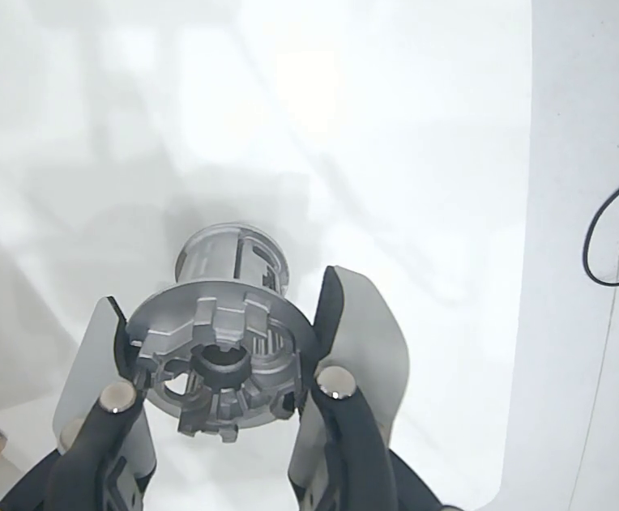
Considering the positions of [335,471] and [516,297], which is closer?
[335,471]

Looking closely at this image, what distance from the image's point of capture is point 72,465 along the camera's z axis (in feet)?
0.20

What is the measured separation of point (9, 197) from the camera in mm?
143

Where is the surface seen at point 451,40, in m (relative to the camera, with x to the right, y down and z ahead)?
(0.046, -0.070, 0.137)

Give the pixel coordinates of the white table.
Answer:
(218,55)

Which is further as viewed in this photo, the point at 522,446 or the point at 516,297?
the point at 522,446

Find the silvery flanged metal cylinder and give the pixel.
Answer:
(218, 347)

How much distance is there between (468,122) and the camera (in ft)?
0.50

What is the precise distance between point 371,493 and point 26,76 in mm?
161

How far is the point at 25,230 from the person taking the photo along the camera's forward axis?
0.493 ft

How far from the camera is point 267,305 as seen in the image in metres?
0.10

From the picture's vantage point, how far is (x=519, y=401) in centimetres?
114.5

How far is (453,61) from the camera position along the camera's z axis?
0.14 m

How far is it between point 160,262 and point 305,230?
0.214 ft

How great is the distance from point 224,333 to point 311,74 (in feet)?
0.31

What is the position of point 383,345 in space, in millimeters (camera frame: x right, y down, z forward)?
(17, 22, 97)

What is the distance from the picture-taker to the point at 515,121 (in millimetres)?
155

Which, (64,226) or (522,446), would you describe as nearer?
(64,226)

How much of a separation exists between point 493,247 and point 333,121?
89 mm
